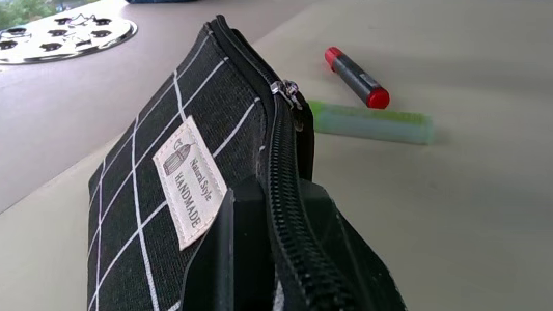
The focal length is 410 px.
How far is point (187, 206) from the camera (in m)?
0.147
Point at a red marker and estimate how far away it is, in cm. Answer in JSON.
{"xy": [375, 96], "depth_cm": 32.0}
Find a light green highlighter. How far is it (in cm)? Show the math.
Location: (333, 118)
Edges: (369, 138), (372, 108)
Apparent size = sqrt((372 - 369)^2 + (138 - 108)^2) = 30 px
Real size ≈ 2.1 cm
Distance = focal length * real size / apparent size = 410 * 2.1 / 30 = 28.7 cm
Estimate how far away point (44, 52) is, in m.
0.472
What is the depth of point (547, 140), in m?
0.274
